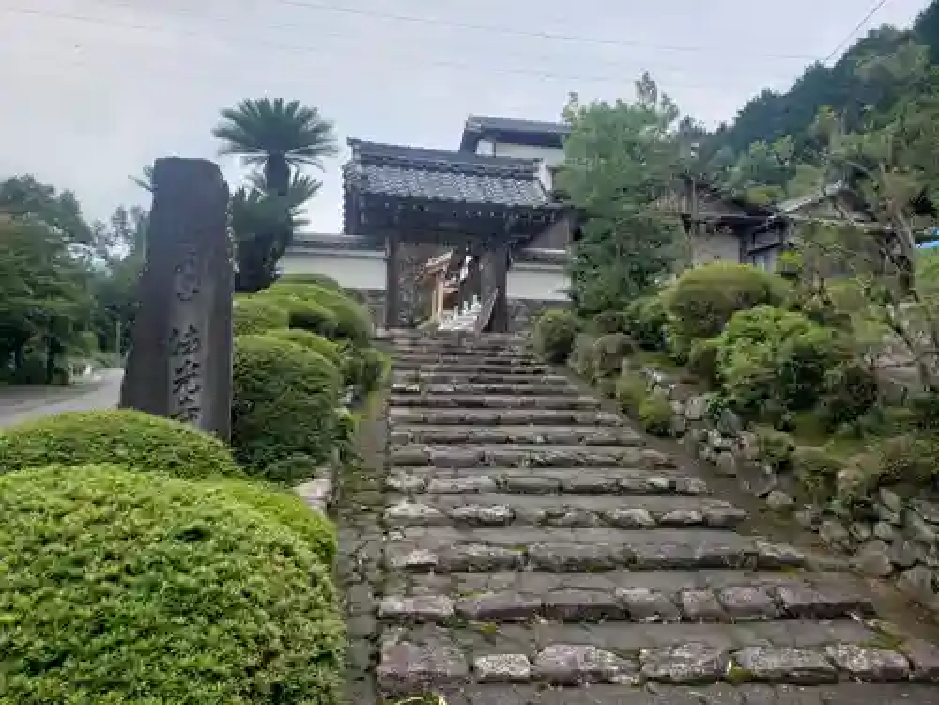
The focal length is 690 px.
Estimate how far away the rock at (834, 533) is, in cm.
486.5
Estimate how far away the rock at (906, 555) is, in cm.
424.6
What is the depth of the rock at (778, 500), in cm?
552.0
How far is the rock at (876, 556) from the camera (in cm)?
446.5
